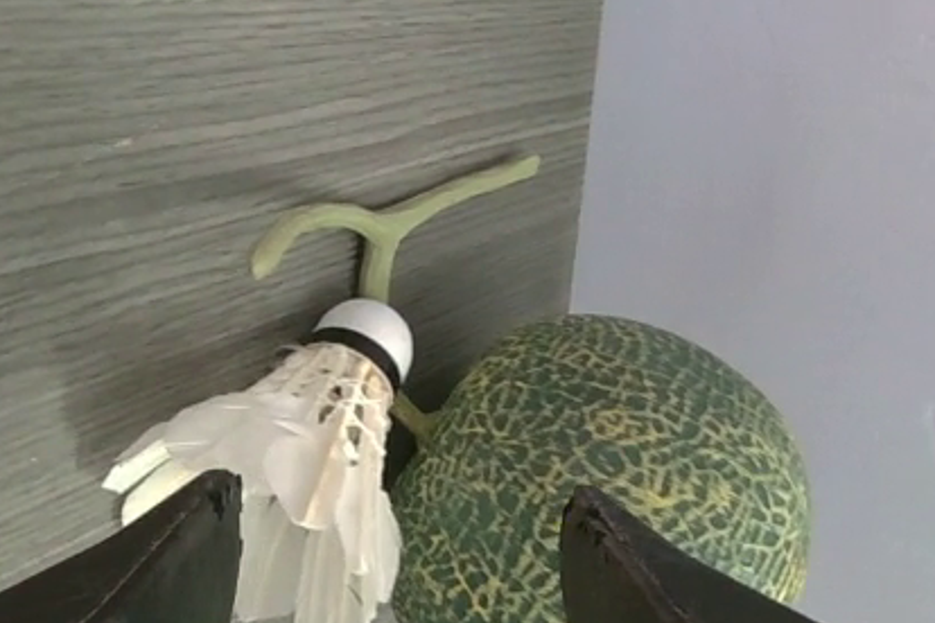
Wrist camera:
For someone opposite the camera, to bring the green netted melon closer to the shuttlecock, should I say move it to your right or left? Right
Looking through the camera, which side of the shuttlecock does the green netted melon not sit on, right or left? Left
